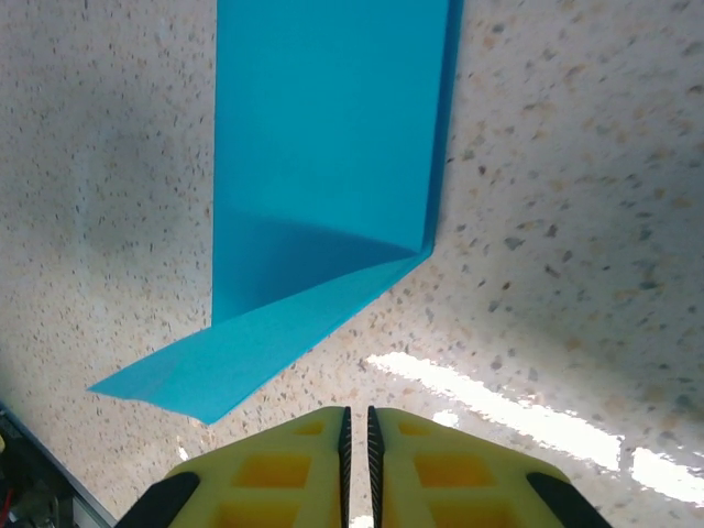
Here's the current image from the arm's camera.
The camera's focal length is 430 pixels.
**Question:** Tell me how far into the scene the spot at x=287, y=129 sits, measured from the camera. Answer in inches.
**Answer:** 5.9 in

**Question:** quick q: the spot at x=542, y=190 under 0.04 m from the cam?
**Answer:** No

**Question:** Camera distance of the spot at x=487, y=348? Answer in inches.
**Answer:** 4.8 in

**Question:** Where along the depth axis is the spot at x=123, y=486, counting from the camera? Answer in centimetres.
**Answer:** 26.0 cm

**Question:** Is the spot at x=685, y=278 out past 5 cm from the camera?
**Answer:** Yes

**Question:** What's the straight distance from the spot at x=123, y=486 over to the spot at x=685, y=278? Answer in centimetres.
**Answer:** 30.1 cm

